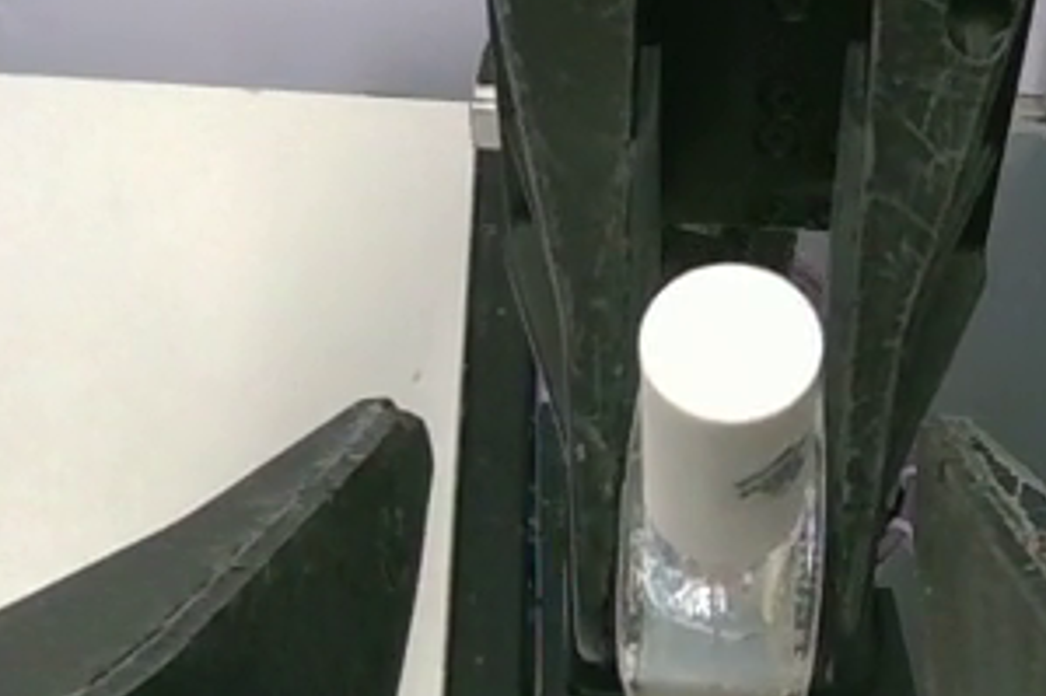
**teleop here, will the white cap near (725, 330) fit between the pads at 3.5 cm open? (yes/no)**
yes

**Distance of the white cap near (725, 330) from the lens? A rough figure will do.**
Looks like 13 cm.

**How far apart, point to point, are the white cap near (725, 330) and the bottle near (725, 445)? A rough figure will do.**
Looks like 1 cm.

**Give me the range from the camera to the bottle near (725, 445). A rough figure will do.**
It's about 13 cm away.

